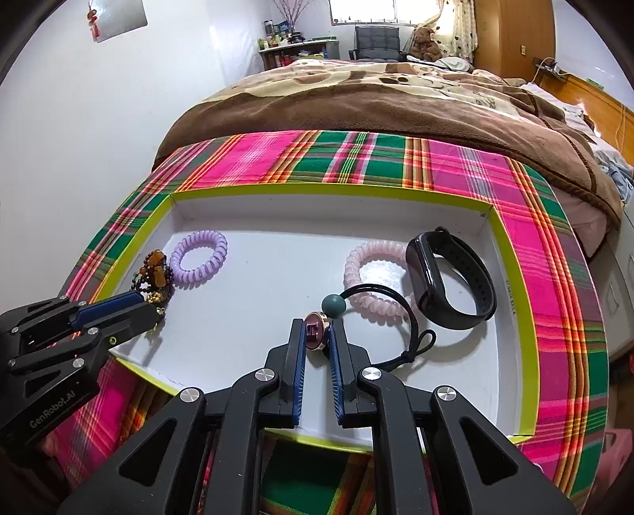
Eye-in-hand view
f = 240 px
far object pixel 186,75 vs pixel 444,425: Pixel 186,75.
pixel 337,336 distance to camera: 10.4 cm.
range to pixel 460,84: 65.0 cm.
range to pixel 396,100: 54.8 cm.
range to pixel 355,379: 7.7 cm.
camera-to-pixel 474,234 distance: 15.0 cm.
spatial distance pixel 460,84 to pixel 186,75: 170.2 cm.
